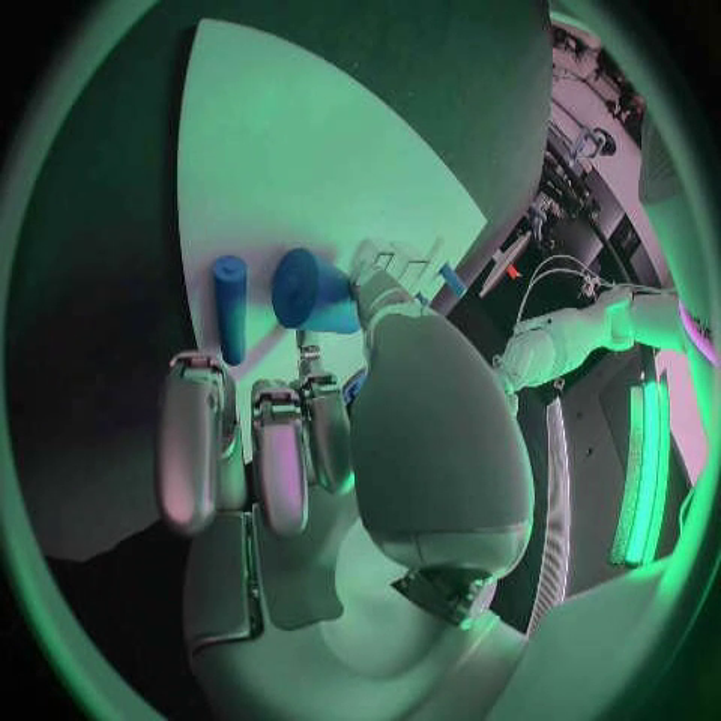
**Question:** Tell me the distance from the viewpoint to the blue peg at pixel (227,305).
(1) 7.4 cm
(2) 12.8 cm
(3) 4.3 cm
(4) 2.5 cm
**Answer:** 1

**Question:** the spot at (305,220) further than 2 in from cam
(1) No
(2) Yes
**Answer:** 2

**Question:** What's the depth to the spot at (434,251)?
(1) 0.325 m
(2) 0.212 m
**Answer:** 2

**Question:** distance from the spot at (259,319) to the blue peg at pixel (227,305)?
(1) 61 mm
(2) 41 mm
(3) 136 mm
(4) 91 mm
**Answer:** 2

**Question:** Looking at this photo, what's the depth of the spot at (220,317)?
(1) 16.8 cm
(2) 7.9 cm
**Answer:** 2

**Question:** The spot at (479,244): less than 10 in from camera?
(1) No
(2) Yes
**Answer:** 1

